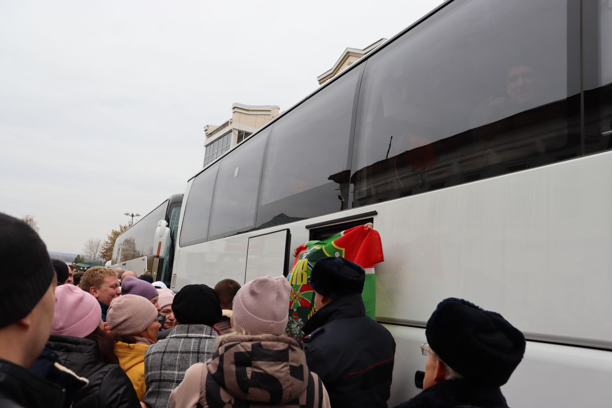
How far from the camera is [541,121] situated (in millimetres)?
2354

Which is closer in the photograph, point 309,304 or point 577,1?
point 577,1

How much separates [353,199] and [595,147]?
192 centimetres

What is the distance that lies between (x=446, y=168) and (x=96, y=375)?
223 cm

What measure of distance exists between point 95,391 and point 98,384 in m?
0.03

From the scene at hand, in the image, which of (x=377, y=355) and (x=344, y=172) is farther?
(x=344, y=172)

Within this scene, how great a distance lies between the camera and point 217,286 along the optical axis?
14.7 ft

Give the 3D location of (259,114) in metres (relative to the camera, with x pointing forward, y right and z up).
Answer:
(38.91, -3.74, 7.29)

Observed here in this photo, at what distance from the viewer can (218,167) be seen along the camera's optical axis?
8172 mm

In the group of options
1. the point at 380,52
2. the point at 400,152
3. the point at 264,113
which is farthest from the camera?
the point at 264,113

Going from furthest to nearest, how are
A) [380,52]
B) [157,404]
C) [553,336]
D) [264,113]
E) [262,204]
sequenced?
1. [264,113]
2. [262,204]
3. [380,52]
4. [157,404]
5. [553,336]

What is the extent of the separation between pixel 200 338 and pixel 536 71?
232 centimetres

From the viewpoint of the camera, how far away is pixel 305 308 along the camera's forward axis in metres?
3.83

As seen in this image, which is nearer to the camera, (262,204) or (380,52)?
(380,52)

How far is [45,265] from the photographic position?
3.48 ft

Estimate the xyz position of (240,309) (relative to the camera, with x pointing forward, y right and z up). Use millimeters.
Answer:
(2273, -311, -500)

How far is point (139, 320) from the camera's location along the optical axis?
9.77 feet

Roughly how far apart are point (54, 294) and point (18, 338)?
13cm

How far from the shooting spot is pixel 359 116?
395 cm

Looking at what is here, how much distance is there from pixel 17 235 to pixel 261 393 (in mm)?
1192

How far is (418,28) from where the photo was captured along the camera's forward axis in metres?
3.49

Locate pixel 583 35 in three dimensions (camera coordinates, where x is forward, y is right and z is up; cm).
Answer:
(222, 129, 78)

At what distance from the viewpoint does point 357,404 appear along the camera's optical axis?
2611 mm
